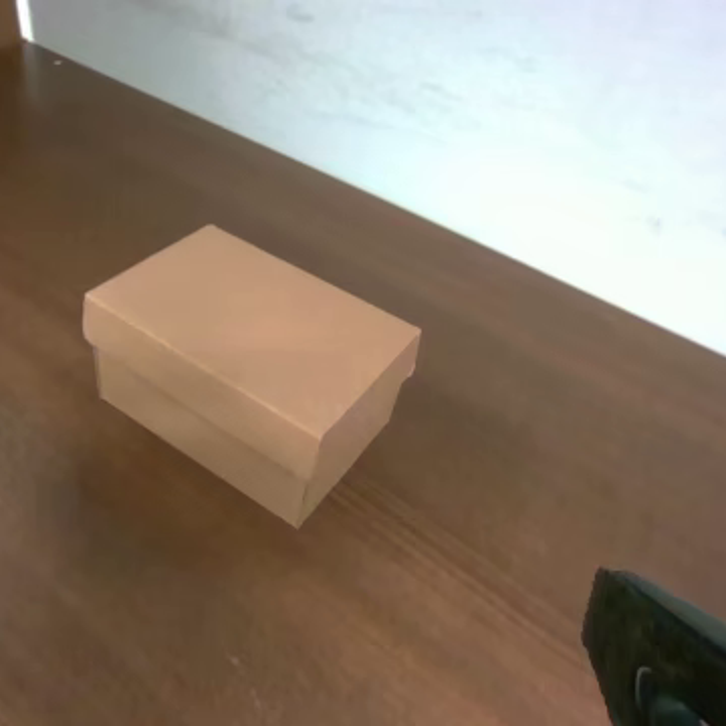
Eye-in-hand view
Does the end effector have to travel left to line up with the box at [253, 361]? Write 1 for yes and 0 for no.
=> 1
Report the distance the box at [253, 361] lies ahead of the fingertips along the gripper's heading.
=> 0.312 metres
